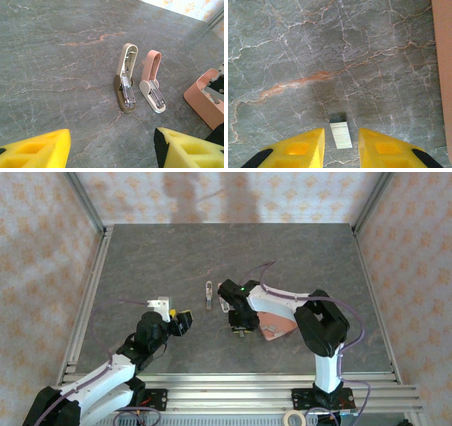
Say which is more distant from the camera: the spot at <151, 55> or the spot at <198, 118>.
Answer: The spot at <198, 118>
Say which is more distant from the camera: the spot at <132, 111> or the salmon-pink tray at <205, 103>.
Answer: The salmon-pink tray at <205, 103>
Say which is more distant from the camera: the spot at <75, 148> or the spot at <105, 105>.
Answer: The spot at <105, 105>
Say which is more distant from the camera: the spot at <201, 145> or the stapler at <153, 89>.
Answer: The stapler at <153, 89>
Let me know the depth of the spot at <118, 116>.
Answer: 22 cm
